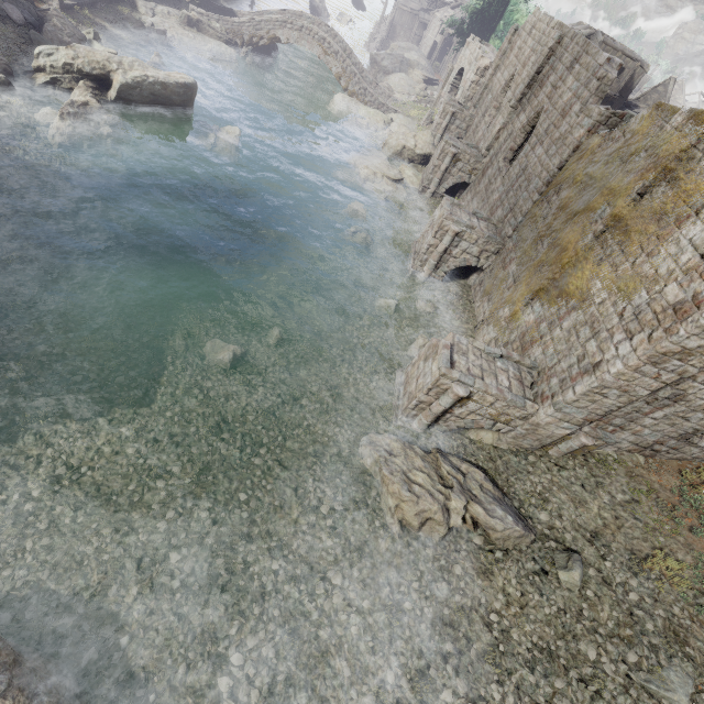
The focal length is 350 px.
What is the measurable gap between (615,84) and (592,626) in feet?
158

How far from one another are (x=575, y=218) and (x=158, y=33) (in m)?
33.4

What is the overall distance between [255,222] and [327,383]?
10966 millimetres

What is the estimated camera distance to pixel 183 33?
93.7 feet

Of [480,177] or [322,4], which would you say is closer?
[480,177]

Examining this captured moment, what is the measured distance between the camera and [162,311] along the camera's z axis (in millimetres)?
13055

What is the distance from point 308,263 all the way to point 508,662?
16226mm

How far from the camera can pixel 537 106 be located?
18.6 meters

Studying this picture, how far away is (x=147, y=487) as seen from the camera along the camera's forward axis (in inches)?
353

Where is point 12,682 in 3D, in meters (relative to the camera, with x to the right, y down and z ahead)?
(-5.48, 5.34, 5.68)

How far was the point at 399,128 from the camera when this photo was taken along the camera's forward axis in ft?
108

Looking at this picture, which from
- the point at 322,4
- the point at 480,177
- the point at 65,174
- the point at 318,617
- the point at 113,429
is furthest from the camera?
the point at 322,4

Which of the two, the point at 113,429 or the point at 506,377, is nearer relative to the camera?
the point at 113,429

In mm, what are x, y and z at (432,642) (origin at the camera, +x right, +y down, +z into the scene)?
(1886, 6787, 8211)

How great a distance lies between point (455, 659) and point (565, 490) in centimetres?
596

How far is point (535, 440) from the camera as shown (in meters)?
11.5

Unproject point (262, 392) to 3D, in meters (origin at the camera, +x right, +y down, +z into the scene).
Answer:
(-3.04, 1.36, 11.95)

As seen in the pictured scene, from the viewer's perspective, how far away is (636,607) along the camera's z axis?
29.6 ft

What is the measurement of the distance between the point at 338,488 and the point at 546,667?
20.6 ft

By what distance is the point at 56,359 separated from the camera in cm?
1045

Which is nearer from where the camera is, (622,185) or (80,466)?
(80,466)

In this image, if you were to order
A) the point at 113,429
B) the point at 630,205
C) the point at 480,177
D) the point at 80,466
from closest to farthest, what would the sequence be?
1. the point at 80,466
2. the point at 113,429
3. the point at 630,205
4. the point at 480,177

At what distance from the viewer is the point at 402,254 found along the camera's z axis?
2002cm
